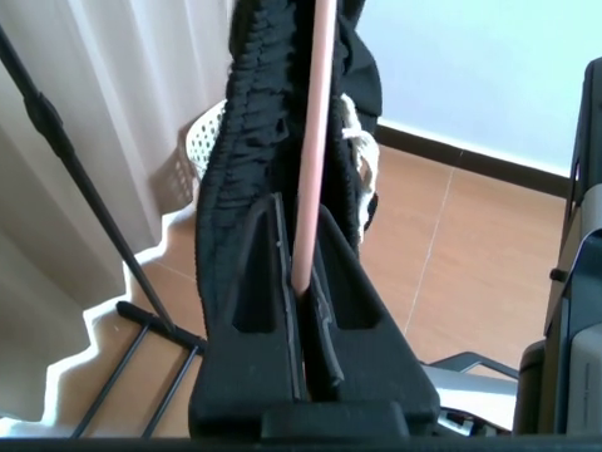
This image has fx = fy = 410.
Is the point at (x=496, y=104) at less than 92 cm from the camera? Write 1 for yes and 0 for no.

0

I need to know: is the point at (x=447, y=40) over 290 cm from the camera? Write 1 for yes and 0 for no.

0

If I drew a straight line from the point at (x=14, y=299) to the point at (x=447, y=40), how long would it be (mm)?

1374 mm

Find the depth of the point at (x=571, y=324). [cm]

32.4 cm

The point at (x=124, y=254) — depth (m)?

0.770 m

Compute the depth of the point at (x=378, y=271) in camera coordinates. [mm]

1339 mm

